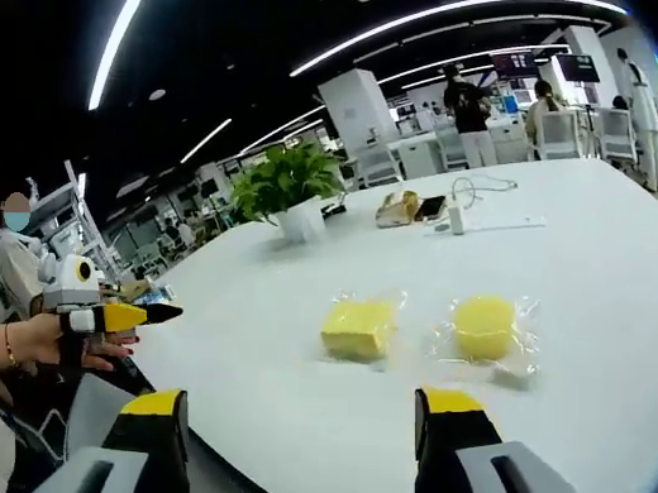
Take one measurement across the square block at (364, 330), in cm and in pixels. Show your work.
Real size ≈ 9.9 cm
Endpoints: (322, 330), (394, 330)
Size in the image = 394 − 322 = 72 px
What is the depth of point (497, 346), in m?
0.22
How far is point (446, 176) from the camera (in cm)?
92.8
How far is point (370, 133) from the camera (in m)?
4.80
